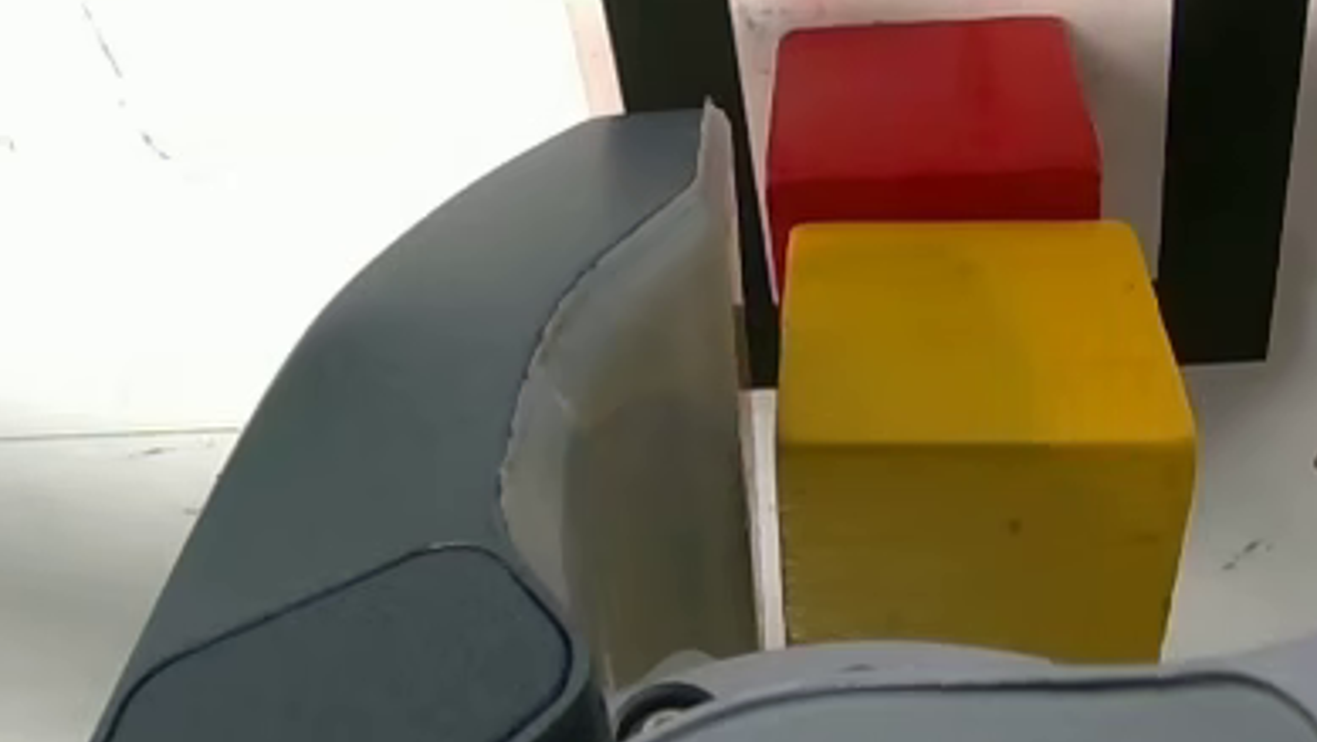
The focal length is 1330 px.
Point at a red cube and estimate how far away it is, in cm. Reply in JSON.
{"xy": [936, 127], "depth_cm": 16.4}
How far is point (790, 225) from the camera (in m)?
0.16
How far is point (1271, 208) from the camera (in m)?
0.20
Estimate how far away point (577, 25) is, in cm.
19.2
